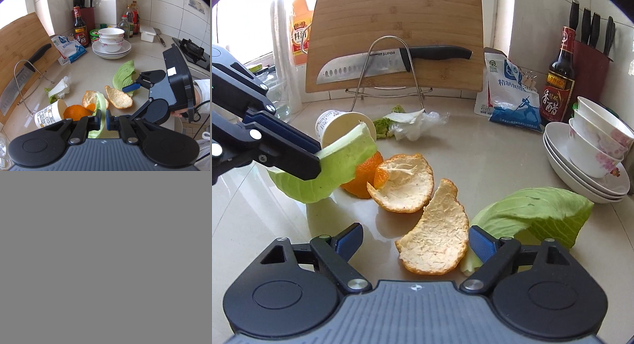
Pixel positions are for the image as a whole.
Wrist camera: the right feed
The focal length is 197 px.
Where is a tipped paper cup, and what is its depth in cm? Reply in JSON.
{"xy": [339, 127], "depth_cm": 20.2}
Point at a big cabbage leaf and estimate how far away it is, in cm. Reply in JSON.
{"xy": [536, 212], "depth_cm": 11.9}
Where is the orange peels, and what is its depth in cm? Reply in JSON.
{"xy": [402, 182], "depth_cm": 19.6}
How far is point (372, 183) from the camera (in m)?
0.204
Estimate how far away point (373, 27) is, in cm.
28.2
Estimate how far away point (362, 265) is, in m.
0.154
